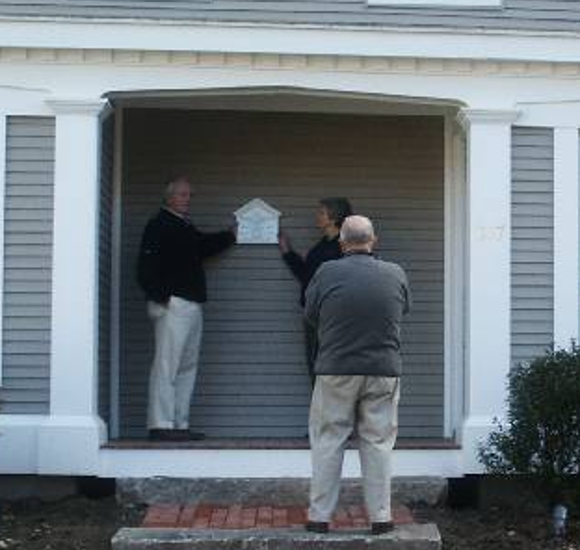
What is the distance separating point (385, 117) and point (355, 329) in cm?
412

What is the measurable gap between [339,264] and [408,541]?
64.5 inches

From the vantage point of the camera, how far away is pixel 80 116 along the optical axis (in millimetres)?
9927

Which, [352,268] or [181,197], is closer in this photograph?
[352,268]

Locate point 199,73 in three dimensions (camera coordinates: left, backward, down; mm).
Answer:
(647, -10064, -1447)

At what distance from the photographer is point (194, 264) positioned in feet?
35.0

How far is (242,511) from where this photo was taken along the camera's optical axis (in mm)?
9184

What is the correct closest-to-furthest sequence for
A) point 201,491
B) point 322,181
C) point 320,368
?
point 320,368
point 201,491
point 322,181

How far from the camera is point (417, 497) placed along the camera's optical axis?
966 centimetres

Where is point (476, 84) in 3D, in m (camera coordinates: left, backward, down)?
(-1.36, -10.16, -1.39)

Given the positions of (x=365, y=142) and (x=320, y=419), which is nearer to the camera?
(x=320, y=419)

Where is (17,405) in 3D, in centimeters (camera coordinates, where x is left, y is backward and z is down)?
(191, -978, 92)

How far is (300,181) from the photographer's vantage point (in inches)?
457

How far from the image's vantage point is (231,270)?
11559 mm

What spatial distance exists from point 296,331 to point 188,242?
4.85 feet

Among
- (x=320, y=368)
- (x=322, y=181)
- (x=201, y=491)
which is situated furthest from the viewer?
(x=322, y=181)

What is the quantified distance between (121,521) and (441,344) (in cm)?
363

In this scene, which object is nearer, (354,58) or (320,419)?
(320,419)

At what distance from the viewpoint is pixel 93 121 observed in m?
9.94

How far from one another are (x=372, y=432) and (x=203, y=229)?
13.0ft

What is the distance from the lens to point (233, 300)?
11573 millimetres

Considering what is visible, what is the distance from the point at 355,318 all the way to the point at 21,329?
2.98 m

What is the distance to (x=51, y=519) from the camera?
30.1ft
